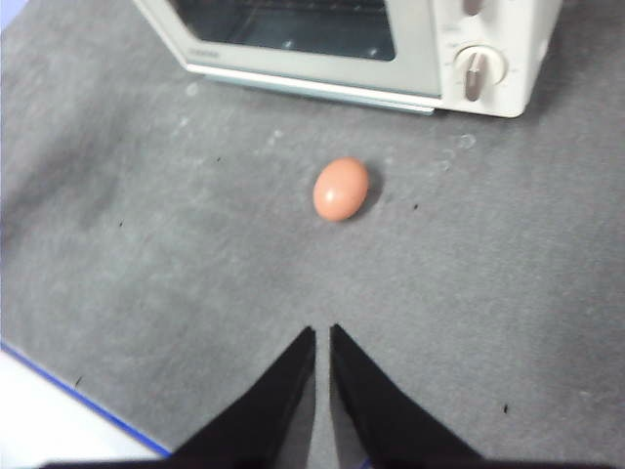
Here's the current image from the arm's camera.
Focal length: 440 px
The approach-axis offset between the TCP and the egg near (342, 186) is 24.5 cm.
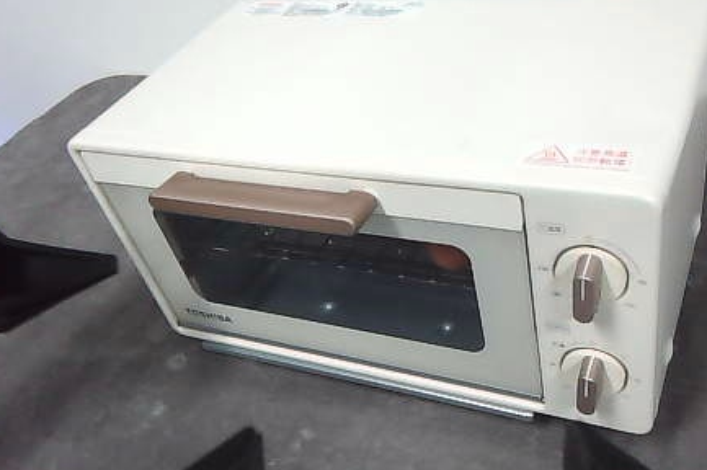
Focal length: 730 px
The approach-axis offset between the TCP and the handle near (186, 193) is 30.0 cm.
